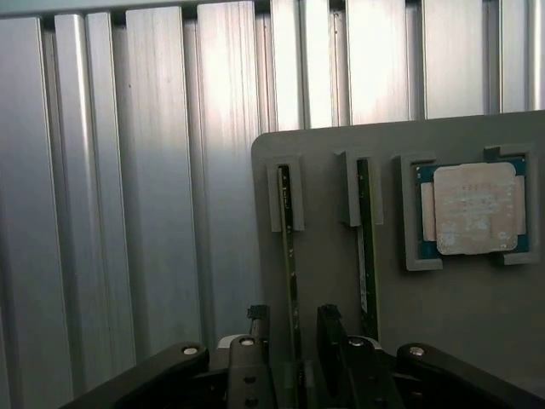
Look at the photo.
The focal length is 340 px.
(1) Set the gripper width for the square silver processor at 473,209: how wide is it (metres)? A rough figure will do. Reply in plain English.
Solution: Looks like 0.04 m.
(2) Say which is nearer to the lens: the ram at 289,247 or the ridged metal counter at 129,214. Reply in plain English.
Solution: The ram is closer to the camera.
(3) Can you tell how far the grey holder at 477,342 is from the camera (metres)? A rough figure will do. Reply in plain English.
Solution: Depth: 0.18 m.
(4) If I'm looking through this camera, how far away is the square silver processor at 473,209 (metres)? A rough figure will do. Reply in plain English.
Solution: It's 0.16 m away.
